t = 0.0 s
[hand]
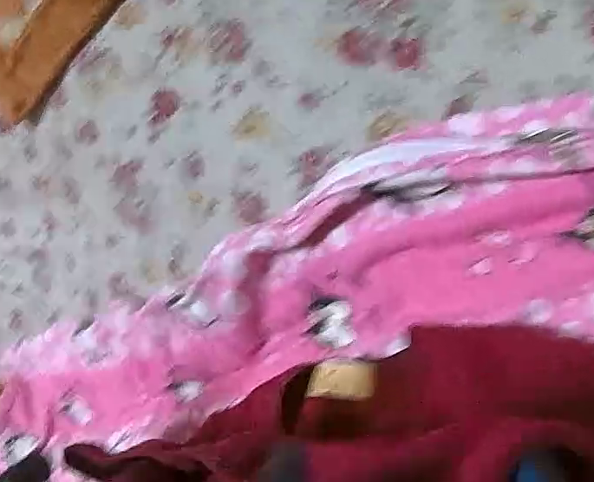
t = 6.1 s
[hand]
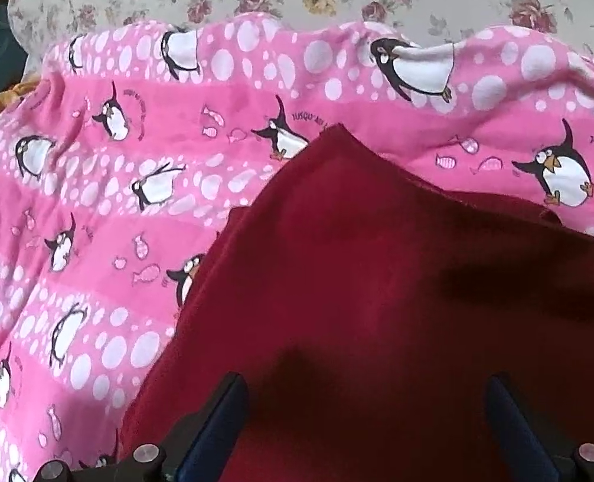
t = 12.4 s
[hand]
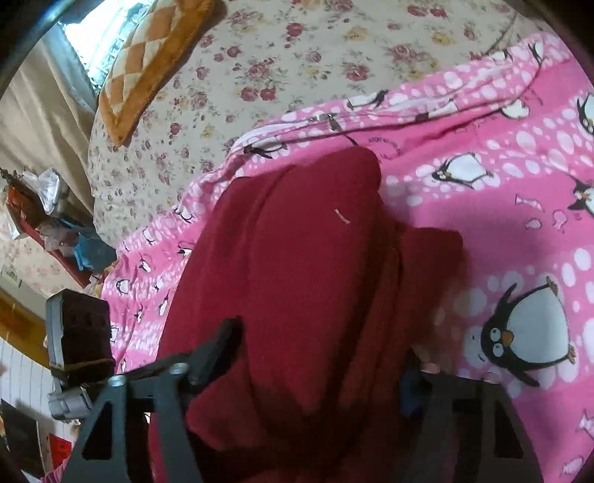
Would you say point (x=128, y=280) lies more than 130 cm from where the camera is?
No.
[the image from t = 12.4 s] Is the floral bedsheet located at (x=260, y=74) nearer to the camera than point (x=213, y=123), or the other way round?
The floral bedsheet located at (x=260, y=74).
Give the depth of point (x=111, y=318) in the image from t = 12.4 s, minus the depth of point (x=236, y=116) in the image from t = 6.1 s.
19.2 cm.
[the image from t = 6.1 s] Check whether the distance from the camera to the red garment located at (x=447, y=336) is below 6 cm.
No.
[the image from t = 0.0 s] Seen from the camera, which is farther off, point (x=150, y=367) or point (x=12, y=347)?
Point (x=12, y=347).
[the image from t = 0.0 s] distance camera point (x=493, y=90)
26.9 cm.
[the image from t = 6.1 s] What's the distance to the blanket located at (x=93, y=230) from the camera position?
29.7 cm.
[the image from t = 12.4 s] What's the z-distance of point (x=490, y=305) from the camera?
8.4 cm.
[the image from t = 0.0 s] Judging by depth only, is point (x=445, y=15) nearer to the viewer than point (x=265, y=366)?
Yes.
